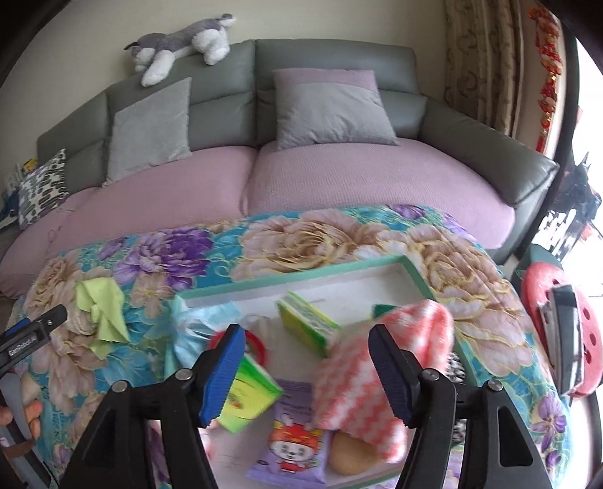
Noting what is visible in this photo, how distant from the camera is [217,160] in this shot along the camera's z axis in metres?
0.696

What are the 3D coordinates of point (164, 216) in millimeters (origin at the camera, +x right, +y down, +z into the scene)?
(-300, -67, 456)

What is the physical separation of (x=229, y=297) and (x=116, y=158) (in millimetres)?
850

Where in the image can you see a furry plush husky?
[181, 41]

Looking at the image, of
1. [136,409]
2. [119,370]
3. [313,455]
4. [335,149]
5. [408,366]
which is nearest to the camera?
[136,409]

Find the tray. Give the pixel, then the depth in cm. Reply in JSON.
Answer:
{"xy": [300, 275], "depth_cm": 27.2}

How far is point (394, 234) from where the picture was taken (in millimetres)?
359

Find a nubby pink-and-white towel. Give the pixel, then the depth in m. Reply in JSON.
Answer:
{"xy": [352, 376], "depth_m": 0.147}

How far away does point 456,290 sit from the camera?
258mm

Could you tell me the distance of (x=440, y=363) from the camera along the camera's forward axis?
5.04 inches

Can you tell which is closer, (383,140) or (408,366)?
(408,366)

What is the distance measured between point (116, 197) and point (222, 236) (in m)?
0.500

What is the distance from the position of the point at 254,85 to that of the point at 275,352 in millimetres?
1034

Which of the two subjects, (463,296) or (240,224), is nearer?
(463,296)

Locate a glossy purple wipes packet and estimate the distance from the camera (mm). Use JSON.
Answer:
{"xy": [289, 444], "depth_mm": 137}

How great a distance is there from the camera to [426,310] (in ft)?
0.490

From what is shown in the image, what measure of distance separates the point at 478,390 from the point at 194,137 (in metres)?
1.009

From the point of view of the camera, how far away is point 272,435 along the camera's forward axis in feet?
0.478

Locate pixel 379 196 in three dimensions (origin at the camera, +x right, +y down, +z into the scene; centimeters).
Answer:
(16.3, -10.4, 47.5)

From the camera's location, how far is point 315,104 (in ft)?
2.234

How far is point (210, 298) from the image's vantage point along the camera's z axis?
0.867 feet
